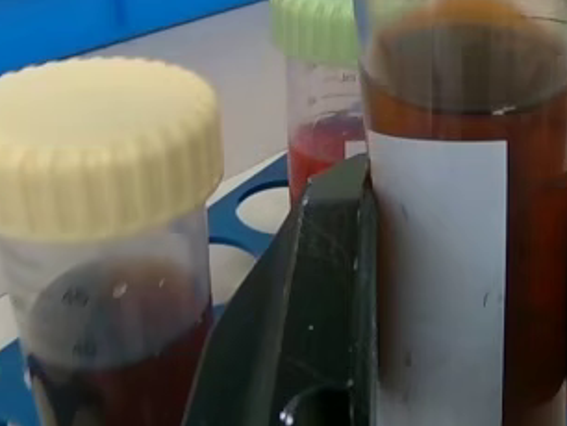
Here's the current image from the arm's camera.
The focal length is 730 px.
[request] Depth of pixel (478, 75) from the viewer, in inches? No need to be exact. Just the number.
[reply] 3
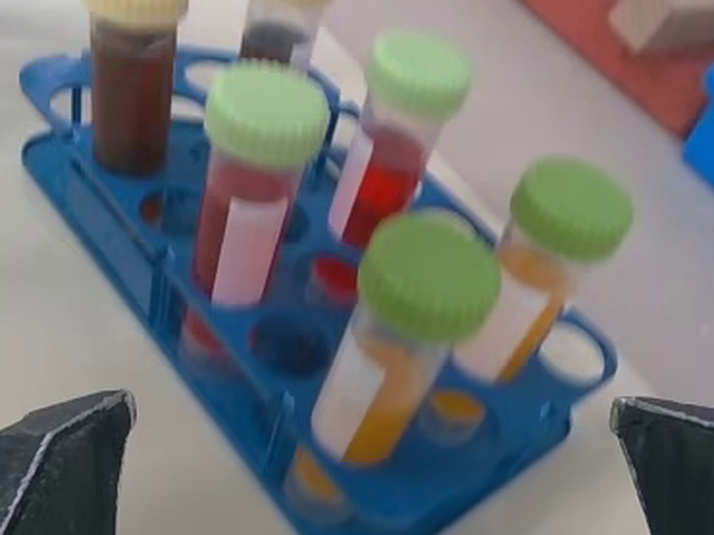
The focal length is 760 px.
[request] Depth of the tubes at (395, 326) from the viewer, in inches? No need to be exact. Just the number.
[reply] 7
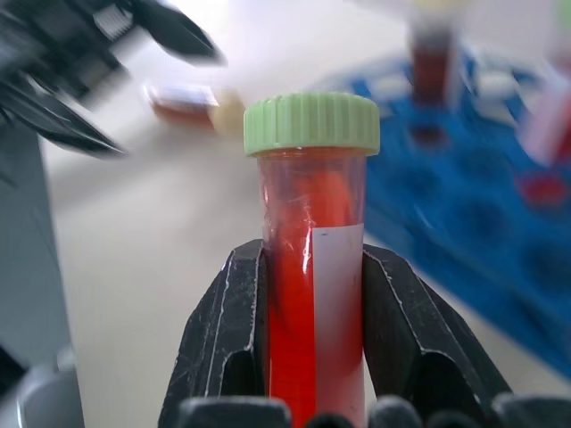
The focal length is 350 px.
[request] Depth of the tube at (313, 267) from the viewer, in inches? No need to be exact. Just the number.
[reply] 3
